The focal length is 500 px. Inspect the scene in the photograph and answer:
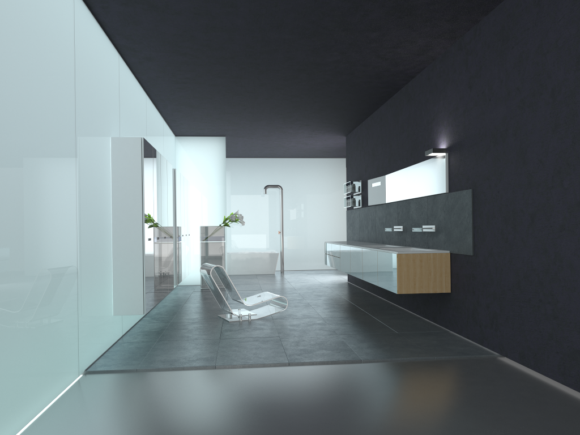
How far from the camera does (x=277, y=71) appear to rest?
7601 mm

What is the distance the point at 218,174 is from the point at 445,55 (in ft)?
23.7

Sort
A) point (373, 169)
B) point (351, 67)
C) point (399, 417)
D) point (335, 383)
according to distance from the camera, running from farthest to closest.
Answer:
point (373, 169) > point (351, 67) > point (335, 383) > point (399, 417)

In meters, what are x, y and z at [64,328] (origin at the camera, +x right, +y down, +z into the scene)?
(-2.02, 0.90, 4.49)

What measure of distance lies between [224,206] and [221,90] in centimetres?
461

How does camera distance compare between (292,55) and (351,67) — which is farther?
(351,67)

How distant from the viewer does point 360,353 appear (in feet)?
18.4

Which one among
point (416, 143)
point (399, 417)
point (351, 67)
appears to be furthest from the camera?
point (416, 143)

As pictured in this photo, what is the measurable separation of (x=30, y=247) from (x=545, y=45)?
15.5ft

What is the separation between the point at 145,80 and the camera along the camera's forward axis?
7975mm

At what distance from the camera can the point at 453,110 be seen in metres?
6.56

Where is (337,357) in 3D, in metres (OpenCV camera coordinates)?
(0.52, 1.40, 5.45)

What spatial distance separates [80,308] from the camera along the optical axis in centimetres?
495

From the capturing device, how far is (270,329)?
703cm

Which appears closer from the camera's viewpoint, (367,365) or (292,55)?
(367,365)

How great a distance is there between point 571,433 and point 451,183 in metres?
3.80

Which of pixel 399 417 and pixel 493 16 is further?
pixel 493 16

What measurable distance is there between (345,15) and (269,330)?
413 centimetres

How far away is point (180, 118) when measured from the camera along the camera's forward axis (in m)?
10.7

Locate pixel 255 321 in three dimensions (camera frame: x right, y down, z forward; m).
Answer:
(-0.52, 1.42, 7.65)

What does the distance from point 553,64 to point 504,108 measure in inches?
33.9

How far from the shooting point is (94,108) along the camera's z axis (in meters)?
5.55

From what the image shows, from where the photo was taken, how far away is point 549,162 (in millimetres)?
4559
